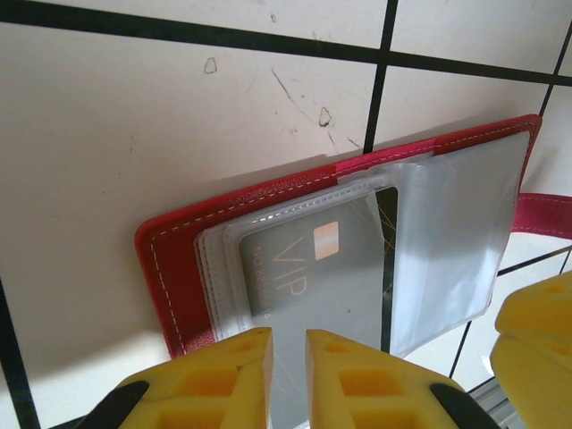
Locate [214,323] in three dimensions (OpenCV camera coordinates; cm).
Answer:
(-2.0, 3.0, 9.8)

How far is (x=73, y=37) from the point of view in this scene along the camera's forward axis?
65 mm

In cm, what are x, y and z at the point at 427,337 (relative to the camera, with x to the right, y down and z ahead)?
(6.5, 5.5, 16.0)

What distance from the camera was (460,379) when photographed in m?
0.23

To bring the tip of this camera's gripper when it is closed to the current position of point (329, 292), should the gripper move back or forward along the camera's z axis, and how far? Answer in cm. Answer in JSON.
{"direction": "forward", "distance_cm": 1.9}

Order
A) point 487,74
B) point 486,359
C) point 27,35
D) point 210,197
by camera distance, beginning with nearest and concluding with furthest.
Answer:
point 27,35
point 210,197
point 487,74
point 486,359

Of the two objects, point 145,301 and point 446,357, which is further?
point 446,357

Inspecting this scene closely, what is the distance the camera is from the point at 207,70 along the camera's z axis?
0.08 meters

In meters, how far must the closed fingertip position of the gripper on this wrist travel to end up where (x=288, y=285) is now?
0.02

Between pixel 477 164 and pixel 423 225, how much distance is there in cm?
3.2

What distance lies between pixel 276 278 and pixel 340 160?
40 millimetres

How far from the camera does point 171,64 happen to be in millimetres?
75

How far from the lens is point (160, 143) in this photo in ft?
0.26

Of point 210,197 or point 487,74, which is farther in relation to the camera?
point 487,74

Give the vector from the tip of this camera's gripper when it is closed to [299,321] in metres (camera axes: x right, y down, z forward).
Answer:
(0.003, -0.001, 0.017)

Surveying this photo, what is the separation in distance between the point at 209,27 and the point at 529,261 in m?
0.22

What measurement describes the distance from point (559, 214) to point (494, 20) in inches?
3.57

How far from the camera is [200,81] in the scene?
7.9 cm

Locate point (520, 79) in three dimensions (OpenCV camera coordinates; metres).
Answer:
(0.093, -0.054, 0.138)

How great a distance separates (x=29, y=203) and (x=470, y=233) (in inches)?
5.90

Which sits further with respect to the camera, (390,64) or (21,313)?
(390,64)

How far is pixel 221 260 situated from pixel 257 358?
0.092 ft

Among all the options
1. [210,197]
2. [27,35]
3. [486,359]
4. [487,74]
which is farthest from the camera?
[486,359]

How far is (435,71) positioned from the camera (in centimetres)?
11.4

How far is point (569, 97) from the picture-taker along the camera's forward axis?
162mm

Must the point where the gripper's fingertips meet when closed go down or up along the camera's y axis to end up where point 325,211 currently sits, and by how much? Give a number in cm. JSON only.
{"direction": "up", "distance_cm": 3.6}

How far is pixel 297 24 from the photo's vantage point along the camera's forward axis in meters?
0.09
